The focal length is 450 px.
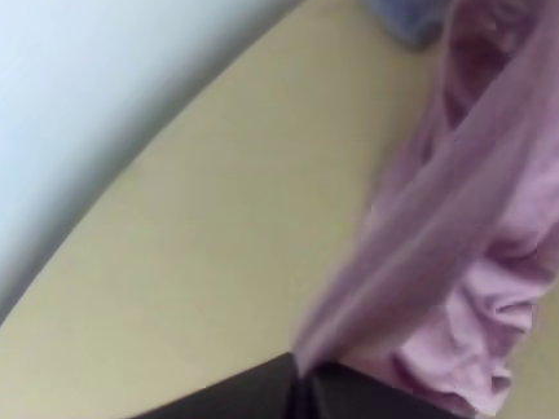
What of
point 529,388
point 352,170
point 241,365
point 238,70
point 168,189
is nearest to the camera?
point 529,388

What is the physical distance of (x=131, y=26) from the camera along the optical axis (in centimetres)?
57.4

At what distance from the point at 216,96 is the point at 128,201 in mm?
151

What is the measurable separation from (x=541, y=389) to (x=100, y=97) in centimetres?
63.4

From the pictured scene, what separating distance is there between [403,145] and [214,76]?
1.471 ft

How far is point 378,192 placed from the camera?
369 mm

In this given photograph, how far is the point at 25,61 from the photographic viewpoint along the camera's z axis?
48.9cm

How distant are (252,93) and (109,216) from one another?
0.202m

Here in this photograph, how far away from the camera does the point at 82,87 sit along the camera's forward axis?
571mm

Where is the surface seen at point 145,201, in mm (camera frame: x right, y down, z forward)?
(-138, -10, 446)

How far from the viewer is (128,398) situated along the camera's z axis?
0.349 metres

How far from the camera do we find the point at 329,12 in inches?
19.94

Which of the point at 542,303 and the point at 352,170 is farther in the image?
the point at 352,170

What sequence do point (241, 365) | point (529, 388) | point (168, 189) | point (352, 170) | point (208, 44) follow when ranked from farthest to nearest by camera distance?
1. point (208, 44)
2. point (168, 189)
3. point (352, 170)
4. point (241, 365)
5. point (529, 388)

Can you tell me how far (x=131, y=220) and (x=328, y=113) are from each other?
0.737ft

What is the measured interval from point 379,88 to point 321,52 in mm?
90

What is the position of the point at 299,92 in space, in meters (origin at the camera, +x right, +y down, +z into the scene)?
(0.020, -0.122, 0.454)

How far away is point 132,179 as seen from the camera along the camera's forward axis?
0.468 m

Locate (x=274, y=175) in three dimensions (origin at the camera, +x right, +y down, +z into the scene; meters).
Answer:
(-0.004, -0.032, 0.412)

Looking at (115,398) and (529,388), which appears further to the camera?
(115,398)

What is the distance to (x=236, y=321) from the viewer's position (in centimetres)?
35.5

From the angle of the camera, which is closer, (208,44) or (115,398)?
(115,398)

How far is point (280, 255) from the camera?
1.216 ft
